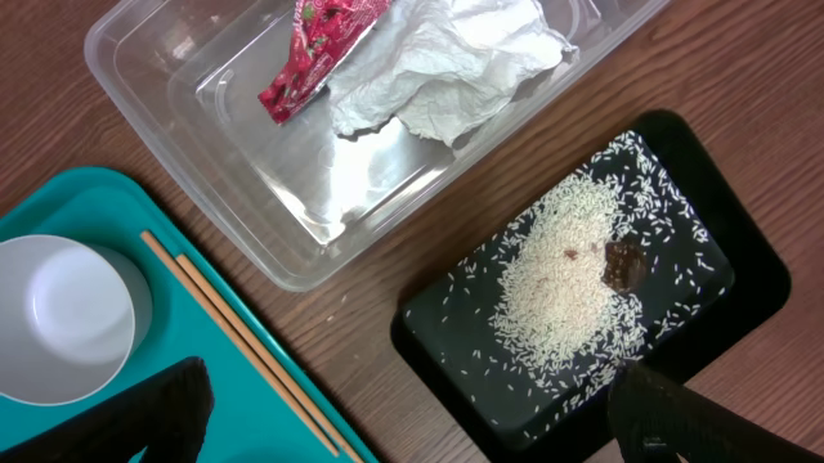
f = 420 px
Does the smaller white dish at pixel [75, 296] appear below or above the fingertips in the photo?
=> above
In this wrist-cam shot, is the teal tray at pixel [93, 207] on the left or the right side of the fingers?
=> left
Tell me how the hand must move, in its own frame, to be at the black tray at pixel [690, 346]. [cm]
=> 23.7 centimeters right, then 16.4 centimeters down, then 20.7 centimeters forward
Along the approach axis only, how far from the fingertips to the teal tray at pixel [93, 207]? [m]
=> 0.229 meters
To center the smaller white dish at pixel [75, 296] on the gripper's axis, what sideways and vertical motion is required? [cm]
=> 26.2 centimeters left, then 11.1 centimeters down
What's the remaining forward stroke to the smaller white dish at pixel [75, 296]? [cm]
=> 19.9 centimeters
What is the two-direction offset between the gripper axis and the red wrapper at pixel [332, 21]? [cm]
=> 5.4 centimeters left, then 8.3 centimeters up
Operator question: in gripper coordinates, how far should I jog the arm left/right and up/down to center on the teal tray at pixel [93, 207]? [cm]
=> 24.9 centimeters left, then 4.8 centimeters down
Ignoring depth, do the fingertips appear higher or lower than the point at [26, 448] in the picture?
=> higher
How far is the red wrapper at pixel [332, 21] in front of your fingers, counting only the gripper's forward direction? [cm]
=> 24.8 centimeters
